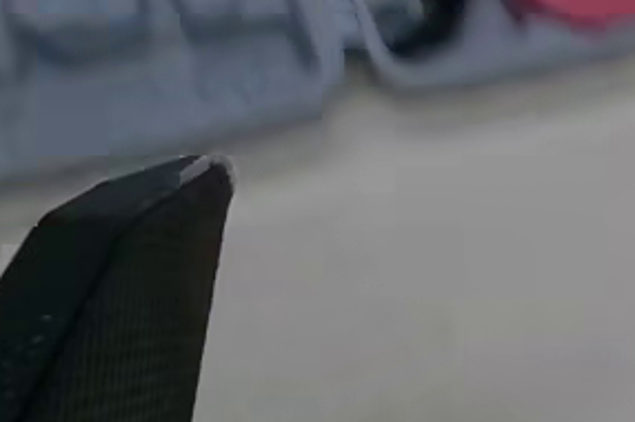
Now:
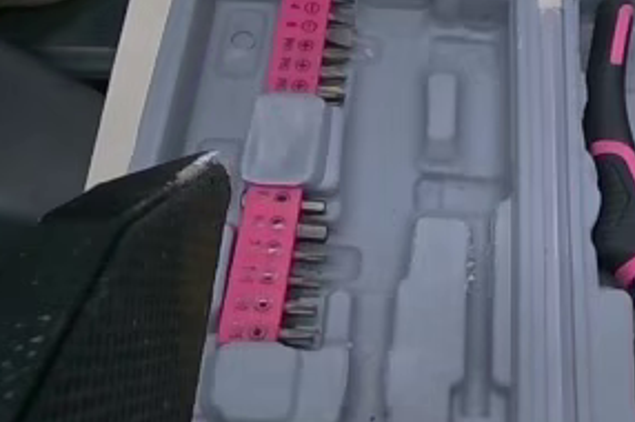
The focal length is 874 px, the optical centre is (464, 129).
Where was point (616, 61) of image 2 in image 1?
out of view
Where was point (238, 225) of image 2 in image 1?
out of view
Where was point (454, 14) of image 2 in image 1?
out of view
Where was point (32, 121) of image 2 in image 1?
out of view
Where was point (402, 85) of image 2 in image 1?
out of view
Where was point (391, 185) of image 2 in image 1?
out of view
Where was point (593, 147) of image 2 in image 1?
out of view
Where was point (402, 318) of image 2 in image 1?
out of view
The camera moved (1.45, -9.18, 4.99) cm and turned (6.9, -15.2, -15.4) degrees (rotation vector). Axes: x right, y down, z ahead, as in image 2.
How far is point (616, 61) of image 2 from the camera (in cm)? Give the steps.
Match in image 1: out of view, so can't triangulate
Depth: about 28.0 cm
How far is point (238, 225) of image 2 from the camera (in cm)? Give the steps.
Match in image 1: out of view, so can't triangulate
Depth: about 24.8 cm
